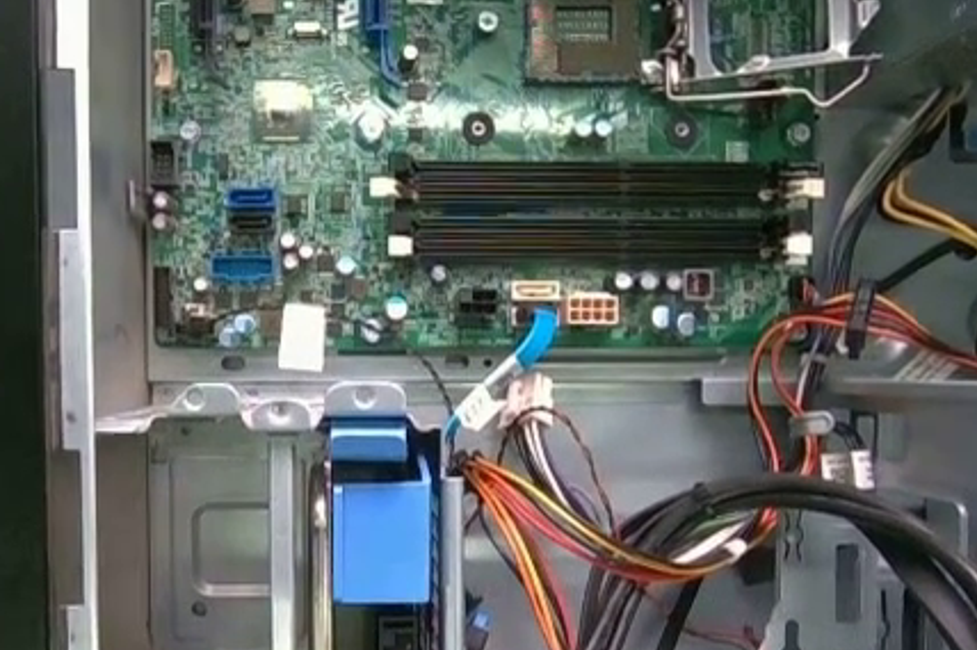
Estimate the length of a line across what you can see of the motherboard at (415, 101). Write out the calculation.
True size ≈ 24.5 cm
Edge pixels: (151, 101), (811, 101)
Size in pixels = 811 - 151 = 660 px
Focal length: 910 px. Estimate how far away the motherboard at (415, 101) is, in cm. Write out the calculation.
Distance from the camera = focal length · true size / size in pixels = 910 · 24.5 / 660 = 33.8 cm
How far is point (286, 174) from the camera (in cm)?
33.4
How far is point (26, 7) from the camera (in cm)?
17.5
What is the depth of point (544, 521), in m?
0.283
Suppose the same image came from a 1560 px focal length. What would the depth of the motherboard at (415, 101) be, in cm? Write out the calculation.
Distance from the camera = focal length · true size / size in pixels = 1560 · 24.5 / 660 = 57.9 cm
